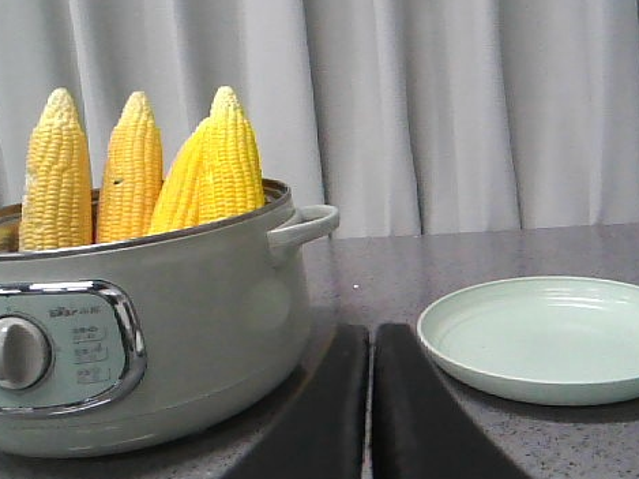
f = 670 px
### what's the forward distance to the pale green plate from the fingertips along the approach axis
about 32.6 centimeters

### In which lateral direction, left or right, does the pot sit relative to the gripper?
left

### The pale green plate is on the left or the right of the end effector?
right

